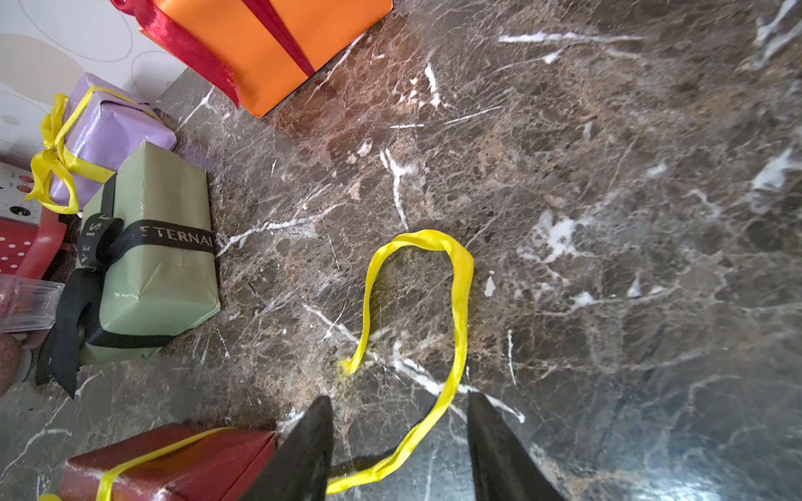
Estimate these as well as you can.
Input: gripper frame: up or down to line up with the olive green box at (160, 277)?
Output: Down.
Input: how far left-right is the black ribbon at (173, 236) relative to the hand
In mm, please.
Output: 213 millimetres to the left.
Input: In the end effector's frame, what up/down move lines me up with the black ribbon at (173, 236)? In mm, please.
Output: 20 millimetres down.
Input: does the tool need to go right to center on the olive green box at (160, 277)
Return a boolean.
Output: False
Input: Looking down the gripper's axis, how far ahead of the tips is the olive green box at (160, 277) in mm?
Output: 136 millimetres.
